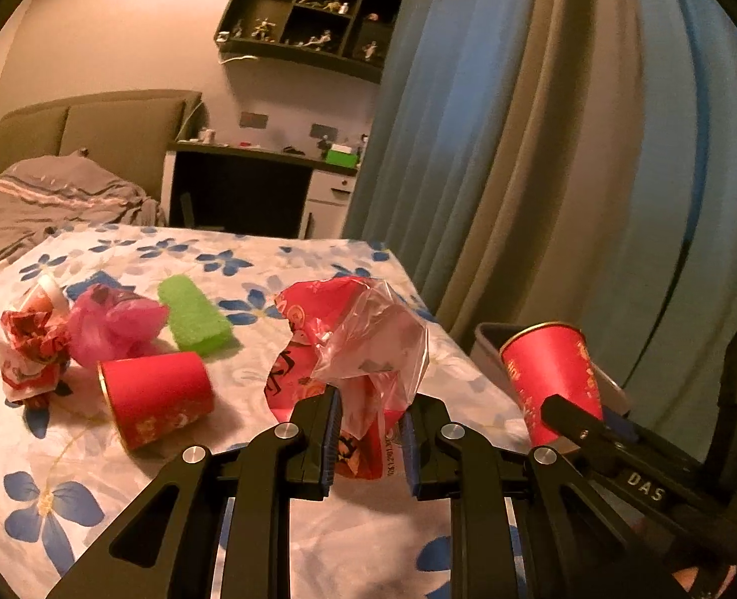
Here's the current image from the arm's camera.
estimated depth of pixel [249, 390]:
25.6 cm
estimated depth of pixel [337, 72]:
152.0 cm
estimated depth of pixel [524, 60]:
44.2 cm
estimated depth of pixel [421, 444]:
7.5 cm
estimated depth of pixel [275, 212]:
142.3 cm
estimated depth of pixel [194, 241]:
51.7 cm
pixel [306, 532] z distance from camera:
15.4 cm
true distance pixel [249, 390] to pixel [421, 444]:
22.3 cm
